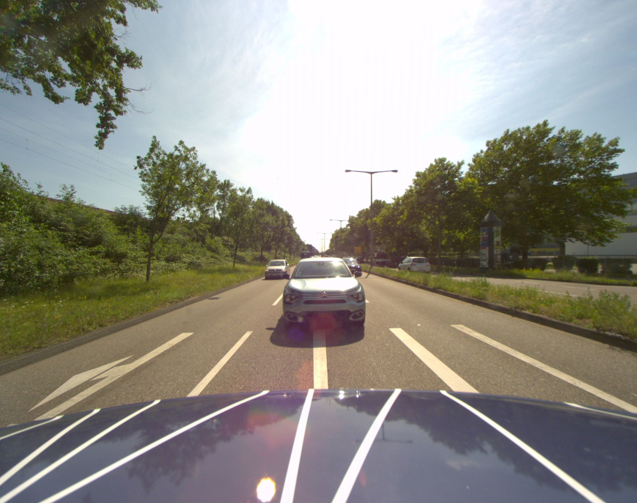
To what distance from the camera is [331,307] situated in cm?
485

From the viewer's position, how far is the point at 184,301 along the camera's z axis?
9.08m

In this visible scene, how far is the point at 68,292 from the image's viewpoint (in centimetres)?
1034

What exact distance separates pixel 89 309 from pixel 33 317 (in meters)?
1.20

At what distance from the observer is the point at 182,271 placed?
18.7 metres

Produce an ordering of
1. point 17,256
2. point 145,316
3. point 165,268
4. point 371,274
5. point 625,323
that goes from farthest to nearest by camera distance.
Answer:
point 371,274 > point 165,268 > point 17,256 > point 145,316 > point 625,323

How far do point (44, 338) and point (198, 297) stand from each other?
5516 mm

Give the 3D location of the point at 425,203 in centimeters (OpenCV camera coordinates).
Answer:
(1155, -513, 2828)

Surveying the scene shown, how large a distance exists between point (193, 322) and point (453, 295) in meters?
8.41

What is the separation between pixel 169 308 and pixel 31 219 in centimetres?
1192

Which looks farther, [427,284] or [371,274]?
[371,274]

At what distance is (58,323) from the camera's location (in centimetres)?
571

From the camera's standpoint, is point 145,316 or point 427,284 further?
point 427,284

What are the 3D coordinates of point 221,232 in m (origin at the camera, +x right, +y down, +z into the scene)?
(-14.87, -2.89, 38.81)

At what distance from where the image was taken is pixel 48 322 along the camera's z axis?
6003 millimetres

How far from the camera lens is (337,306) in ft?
15.9

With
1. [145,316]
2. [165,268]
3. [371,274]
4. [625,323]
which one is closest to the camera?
[625,323]

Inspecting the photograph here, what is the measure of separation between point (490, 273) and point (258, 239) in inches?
818

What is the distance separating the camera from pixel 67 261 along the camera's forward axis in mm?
11648

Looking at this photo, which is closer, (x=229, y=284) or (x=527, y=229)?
(x=229, y=284)

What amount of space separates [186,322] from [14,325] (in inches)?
144

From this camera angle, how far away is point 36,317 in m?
6.39

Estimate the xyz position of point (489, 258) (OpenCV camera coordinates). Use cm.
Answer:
(1423, 65, 2171)
